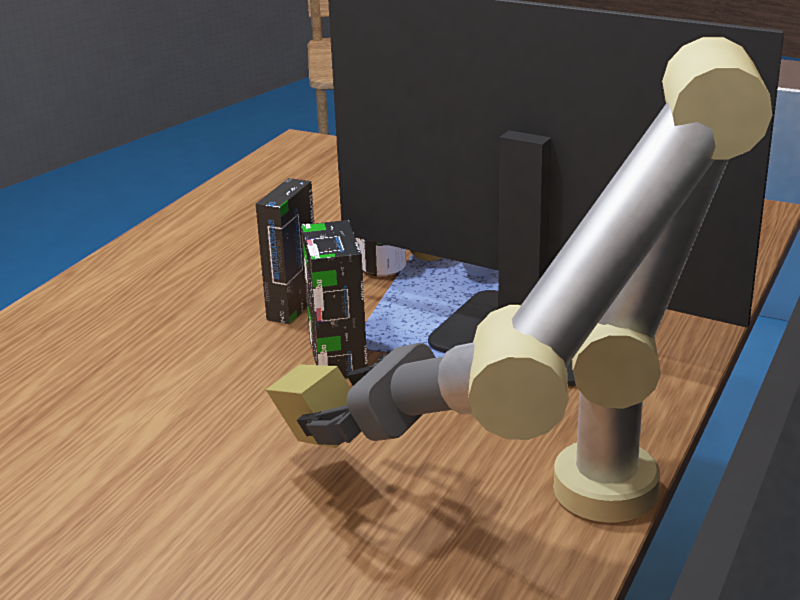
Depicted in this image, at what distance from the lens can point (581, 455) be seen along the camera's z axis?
48.82 inches

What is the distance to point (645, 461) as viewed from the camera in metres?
1.265

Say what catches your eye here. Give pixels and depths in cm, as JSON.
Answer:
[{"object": "box", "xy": [335, 295], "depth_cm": 143.8}]

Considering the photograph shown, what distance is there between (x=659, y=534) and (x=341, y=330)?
3.511 ft

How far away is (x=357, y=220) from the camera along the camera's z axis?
1.623 metres

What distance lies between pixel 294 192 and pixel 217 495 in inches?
17.85

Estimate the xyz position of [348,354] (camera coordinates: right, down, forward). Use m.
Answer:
(-0.063, 0.066, 1.479)

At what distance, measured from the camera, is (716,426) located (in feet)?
8.493

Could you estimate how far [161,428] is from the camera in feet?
4.628

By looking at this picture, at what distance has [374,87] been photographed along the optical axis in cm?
151.7

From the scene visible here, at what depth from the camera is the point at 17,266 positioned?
338.6 centimetres

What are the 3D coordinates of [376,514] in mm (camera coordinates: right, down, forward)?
(-24, 222, 1257)

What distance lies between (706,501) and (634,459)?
120.9 cm

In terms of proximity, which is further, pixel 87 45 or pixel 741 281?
pixel 87 45

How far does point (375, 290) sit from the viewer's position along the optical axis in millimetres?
1700

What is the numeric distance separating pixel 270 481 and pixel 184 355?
306 millimetres

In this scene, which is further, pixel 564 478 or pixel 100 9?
pixel 100 9

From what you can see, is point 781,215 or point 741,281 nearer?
point 741,281
